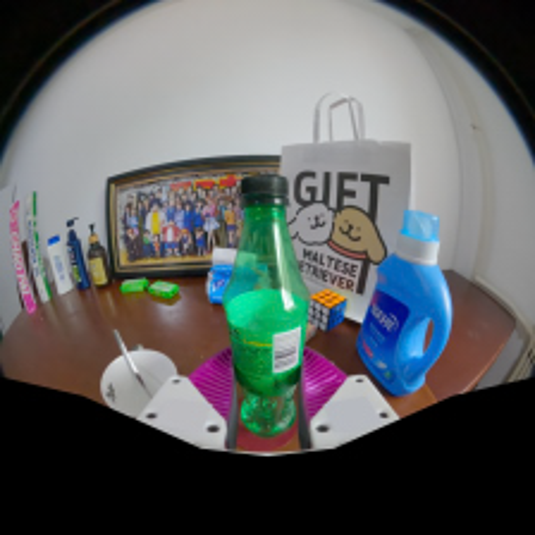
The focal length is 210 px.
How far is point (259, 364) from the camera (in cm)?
10.6
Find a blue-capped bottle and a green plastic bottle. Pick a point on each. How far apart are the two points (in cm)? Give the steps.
Blue-capped bottle: at (411, 292), depth ≈ 19.8 cm
Green plastic bottle: at (266, 297), depth ≈ 9.9 cm
Difference in the image plane ≈ 16.8 cm
Depth difference = 19.8 − 9.9 = 9.9 cm
Total distance = √(difference in the image plane² + depth difference²) = √(16.8² + 9.9²) = 19.5 cm
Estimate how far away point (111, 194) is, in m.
0.51
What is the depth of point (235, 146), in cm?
58.1
